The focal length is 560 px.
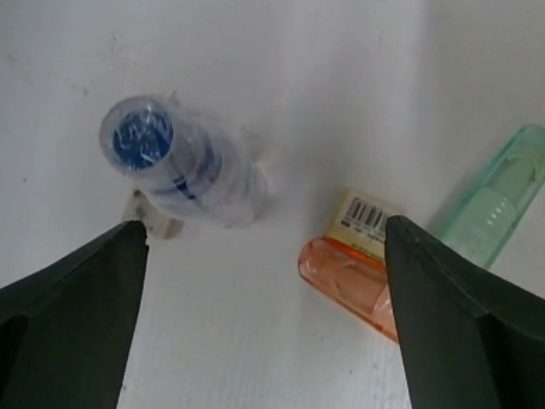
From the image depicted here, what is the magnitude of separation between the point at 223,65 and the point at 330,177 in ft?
0.24

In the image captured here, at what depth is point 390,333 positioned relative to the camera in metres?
0.23

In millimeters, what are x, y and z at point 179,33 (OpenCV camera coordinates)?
(-44, -81, 259)

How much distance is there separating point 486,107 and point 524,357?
20.1cm

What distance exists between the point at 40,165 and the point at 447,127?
186mm

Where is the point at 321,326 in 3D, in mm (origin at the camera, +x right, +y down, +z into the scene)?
(21, 51, 240)

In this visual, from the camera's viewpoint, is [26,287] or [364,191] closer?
[26,287]

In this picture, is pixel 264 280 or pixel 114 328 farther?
pixel 264 280

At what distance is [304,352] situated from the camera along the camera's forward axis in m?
0.24

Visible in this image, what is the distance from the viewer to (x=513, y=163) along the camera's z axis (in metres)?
0.23

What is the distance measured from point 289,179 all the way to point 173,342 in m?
0.09

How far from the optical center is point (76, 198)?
25.4 centimetres

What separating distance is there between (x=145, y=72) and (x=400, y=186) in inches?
5.05

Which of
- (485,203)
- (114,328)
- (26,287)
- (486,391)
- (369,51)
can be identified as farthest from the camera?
(369,51)

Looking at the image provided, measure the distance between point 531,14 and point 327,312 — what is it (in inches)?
6.49

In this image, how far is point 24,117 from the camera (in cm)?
26.0

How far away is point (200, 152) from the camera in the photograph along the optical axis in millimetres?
139

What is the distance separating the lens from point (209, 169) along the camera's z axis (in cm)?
14.6

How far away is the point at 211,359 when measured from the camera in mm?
242

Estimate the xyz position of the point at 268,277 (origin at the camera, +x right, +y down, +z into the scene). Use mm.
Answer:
(-2, 31, 244)

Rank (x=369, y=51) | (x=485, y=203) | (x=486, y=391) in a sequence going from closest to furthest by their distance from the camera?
(x=486, y=391) < (x=485, y=203) < (x=369, y=51)

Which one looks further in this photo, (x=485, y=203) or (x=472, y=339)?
(x=485, y=203)

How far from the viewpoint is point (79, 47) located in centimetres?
26.2
